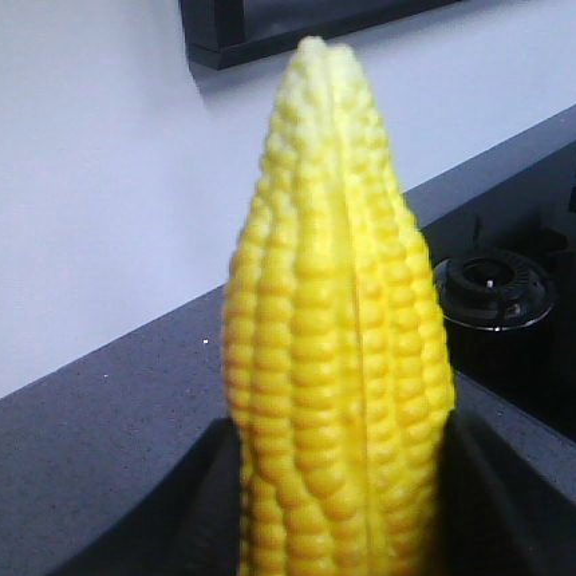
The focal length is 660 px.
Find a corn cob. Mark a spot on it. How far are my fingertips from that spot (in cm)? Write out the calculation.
Where the fingertips would meet: pixel (341, 458), depth: about 12.0 cm
Corn cob: pixel (339, 387), depth: about 10.2 cm
Forward = object depth - fingertip depth = 10.2 - 12.0 = -1.8 cm
Right of the fingertips: about 0.0 cm
Down from the fingertips: about -1.5 cm
Distance = sqrt(forward^2 + right^2 + down^2) = sqrt((-1.8)^2 + 0.0^2 + (-1.5)^2) = 2.3 cm
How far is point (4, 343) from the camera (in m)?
0.65
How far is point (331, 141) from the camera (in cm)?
10.2
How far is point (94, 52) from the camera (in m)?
0.61
